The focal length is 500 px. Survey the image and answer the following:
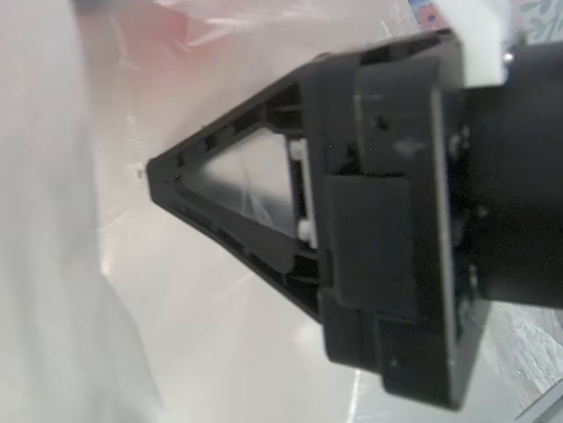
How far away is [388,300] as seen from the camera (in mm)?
126

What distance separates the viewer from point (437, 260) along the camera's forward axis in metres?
0.119

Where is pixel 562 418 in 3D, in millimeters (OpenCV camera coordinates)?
(256, 188, 644)

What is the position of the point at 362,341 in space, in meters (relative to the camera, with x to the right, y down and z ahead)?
(0.016, 0.028, 0.134)

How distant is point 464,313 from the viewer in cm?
12.8

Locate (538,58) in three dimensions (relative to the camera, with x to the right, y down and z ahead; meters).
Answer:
(0.051, -0.032, 0.130)

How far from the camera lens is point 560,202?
4.75 inches

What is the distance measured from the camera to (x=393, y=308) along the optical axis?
0.125m

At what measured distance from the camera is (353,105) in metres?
0.117

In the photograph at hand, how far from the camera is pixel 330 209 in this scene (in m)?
0.124

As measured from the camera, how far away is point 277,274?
0.153m

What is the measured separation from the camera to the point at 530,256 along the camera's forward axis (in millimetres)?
126
